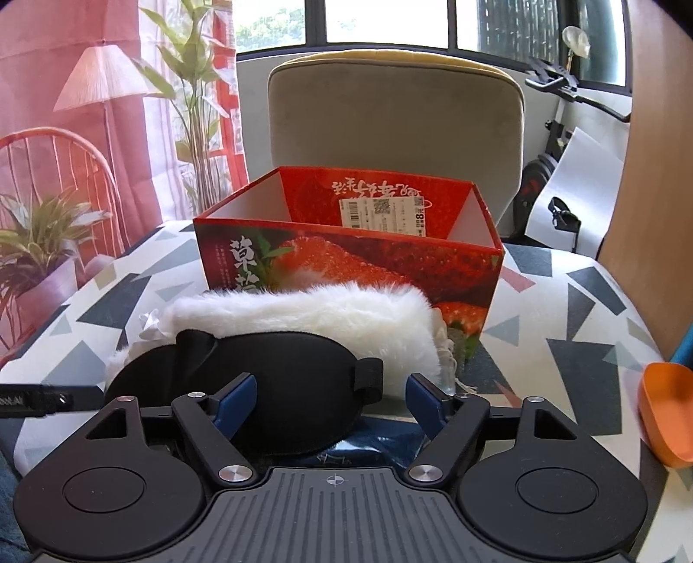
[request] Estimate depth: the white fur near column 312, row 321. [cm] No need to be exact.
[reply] 22
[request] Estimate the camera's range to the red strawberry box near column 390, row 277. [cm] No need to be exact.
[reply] 29
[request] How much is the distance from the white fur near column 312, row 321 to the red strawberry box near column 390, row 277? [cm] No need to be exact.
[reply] 10
